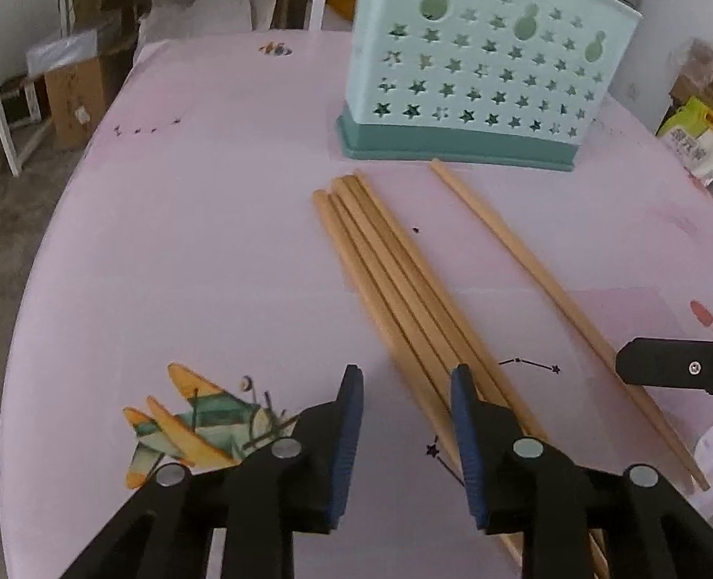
Calculate the distance from the point at (x=452, y=167) to the point at (x=345, y=258). [meters] Number only.

0.114

Which is at a greater distance from the camera, the point at (x=452, y=167) or the point at (x=215, y=444)?

point at (x=452, y=167)

What's the depth of the point at (x=574, y=202) in this frame in meters? Number only.

0.235

